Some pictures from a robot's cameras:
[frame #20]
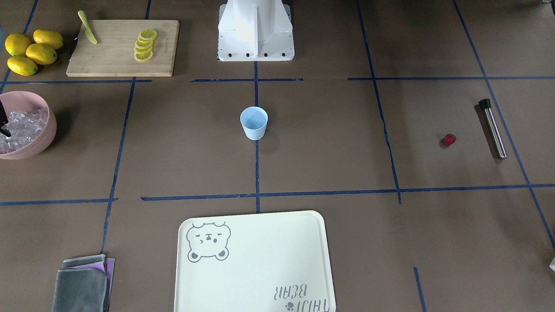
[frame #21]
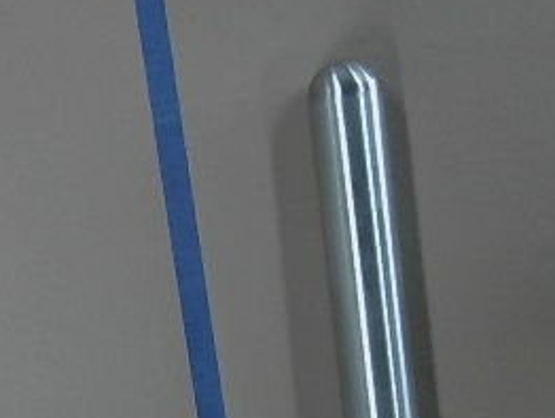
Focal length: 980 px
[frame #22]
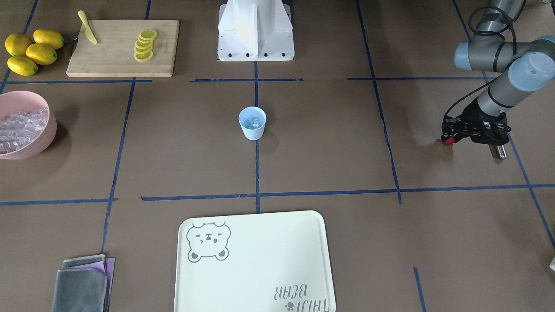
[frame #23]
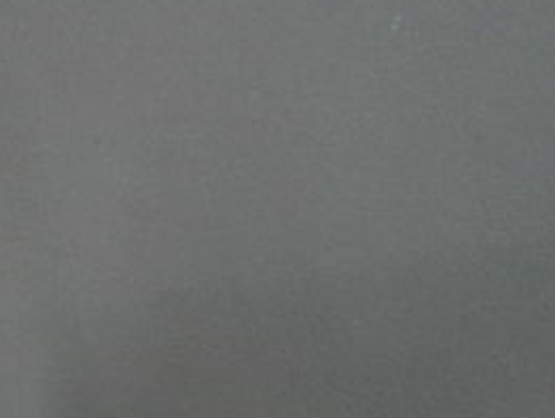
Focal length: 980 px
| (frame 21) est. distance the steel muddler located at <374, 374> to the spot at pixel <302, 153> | 7.9 cm |
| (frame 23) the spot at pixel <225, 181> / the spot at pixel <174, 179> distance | 0.8 cm |
